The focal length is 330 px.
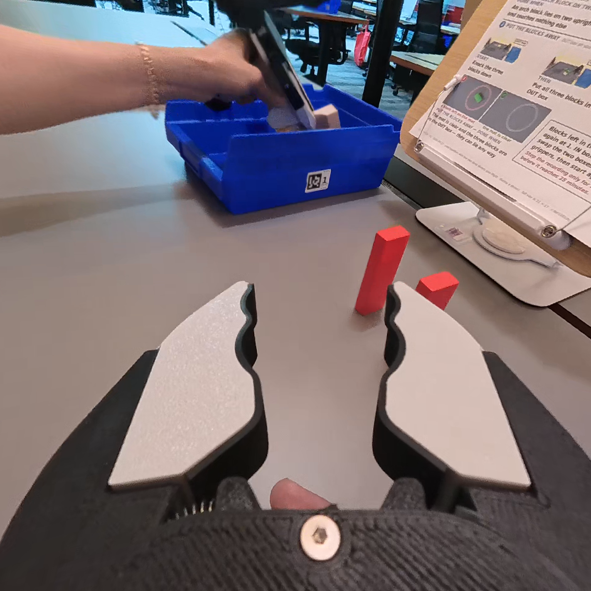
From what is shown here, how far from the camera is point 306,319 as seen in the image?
324mm

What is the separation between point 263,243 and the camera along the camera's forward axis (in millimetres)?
409

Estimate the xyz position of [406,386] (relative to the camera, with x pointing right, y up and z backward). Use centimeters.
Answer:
(2.7, -2.2, -7.8)

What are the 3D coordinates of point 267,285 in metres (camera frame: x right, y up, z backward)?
(-0.028, 0.010, -0.355)

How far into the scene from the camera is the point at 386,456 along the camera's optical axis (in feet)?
0.238

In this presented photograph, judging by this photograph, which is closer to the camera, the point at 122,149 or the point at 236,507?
the point at 236,507

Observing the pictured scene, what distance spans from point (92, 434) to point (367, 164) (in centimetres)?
51.4

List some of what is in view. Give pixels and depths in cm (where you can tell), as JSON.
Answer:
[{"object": "document stand", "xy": [526, 250]}, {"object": "block", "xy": [327, 116], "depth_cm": 47.8}, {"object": "bin", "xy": [288, 173], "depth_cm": 44.0}]

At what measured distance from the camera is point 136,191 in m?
0.467

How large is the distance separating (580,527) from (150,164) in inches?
23.30

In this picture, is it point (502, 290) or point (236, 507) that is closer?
point (236, 507)

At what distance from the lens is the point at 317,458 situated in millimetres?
228

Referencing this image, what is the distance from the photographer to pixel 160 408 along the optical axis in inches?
3.01

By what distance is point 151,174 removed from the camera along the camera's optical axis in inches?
19.99

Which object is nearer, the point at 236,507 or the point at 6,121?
the point at 236,507

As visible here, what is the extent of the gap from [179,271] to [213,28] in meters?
1.614

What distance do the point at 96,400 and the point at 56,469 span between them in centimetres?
21.0

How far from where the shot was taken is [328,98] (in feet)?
2.012
